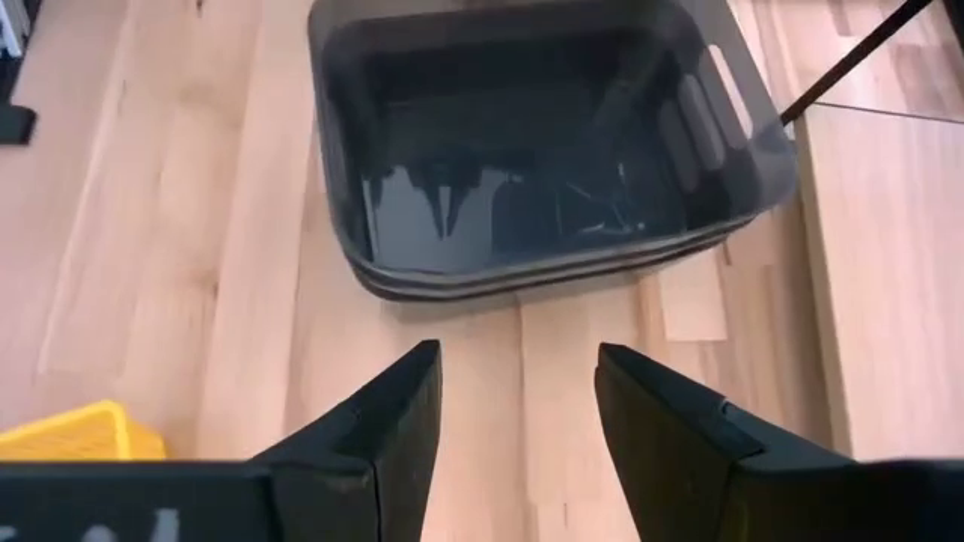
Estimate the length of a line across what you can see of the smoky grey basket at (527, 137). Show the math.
Physical size ≈ 20.4 cm
Edge pixels: (321, 151), (794, 151)
Apparent size = 794 - 321 = 473 px
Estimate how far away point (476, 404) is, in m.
0.291
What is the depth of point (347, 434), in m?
0.064
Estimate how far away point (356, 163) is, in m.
0.281
